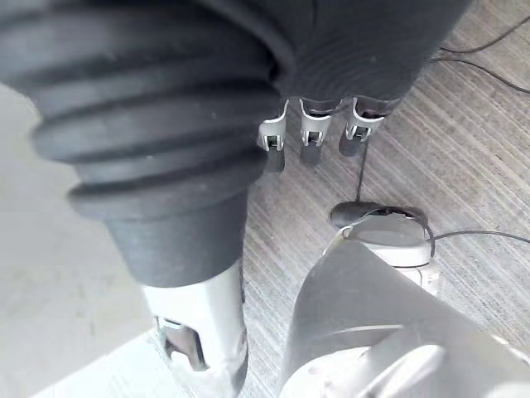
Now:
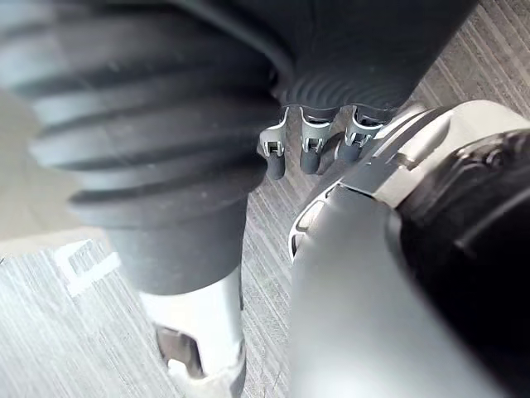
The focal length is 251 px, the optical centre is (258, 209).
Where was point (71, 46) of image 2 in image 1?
on the gripper
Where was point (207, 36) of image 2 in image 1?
on the gripper
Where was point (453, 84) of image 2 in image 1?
[410, 162]
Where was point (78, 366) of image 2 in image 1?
out of view
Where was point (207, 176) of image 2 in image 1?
on the gripper
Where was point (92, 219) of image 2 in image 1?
on the gripper
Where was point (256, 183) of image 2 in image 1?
on the gripper
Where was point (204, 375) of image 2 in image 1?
on the gripper
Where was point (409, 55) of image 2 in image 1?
on the gripper
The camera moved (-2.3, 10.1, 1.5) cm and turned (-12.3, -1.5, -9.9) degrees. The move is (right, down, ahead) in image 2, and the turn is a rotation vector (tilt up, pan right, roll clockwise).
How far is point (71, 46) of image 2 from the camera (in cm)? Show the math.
Same point in image 1: it moves with the camera, so can't triangulate
Depth ~ 3.5 cm
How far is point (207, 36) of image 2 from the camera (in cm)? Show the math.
Same point in image 1: it moves with the camera, so can't triangulate
Depth ~ 4.3 cm
